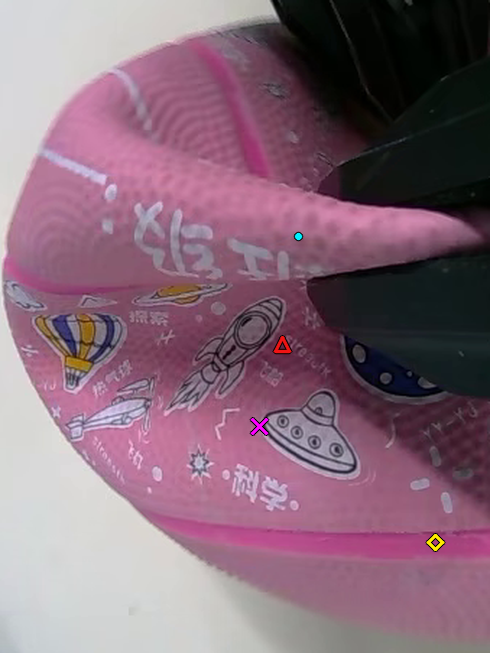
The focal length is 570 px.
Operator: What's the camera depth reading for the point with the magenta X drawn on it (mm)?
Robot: about 107 mm
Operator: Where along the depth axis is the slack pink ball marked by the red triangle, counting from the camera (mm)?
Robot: about 110 mm
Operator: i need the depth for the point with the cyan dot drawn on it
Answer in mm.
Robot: about 65 mm
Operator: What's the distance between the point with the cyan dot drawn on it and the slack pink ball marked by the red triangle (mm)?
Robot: about 47 mm
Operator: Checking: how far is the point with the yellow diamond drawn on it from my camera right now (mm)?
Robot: about 89 mm
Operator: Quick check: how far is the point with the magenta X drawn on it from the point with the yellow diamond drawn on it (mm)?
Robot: about 36 mm
